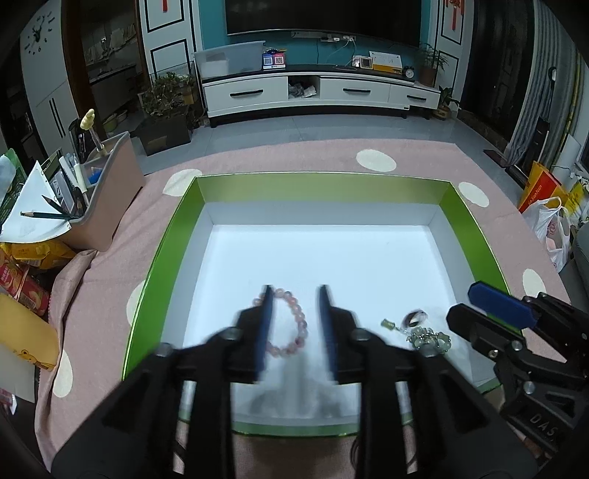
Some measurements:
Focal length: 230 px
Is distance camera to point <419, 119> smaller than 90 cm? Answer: No.
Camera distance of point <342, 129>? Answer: 144.9 cm.
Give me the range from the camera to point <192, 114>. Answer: 143.1 cm.
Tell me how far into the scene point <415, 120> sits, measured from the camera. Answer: 170.4 cm.
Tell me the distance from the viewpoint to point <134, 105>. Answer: 240.1 cm.
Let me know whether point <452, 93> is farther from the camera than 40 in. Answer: Yes.
